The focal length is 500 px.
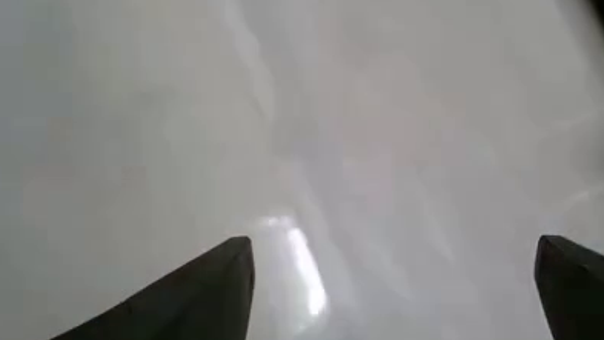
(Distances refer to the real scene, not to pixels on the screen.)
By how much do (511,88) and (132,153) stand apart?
176 millimetres

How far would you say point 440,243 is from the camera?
0.21m

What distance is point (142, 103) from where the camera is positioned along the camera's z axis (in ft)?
0.70

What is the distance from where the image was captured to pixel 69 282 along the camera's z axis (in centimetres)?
18.8

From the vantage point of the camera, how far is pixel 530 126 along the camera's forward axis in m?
0.23

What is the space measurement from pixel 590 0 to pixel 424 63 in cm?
11.3

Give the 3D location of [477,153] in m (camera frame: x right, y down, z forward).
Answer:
(0.081, -0.008, 0.225)

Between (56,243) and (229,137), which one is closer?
(56,243)

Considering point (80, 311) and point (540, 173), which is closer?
point (80, 311)

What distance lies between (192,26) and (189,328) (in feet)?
0.58

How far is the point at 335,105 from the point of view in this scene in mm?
224

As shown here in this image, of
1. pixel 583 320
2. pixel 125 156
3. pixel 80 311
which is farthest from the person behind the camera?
pixel 125 156

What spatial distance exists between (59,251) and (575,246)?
0.17 meters

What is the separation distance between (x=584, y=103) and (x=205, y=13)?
0.625ft

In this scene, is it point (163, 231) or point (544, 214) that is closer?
point (163, 231)

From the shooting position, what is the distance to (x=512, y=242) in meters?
0.21

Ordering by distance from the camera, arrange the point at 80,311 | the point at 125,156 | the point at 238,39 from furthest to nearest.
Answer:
the point at 238,39 → the point at 125,156 → the point at 80,311

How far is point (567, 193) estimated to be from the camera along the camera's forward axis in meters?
0.22

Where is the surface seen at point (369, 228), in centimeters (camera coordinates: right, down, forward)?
(2.9, 2.4, 20.8)

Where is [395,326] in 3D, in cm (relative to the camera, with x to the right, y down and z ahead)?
(3.8, 6.3, 19.6)

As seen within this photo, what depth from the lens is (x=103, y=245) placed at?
193mm

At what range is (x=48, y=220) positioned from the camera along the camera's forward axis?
194mm

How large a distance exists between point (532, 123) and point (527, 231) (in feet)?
0.18
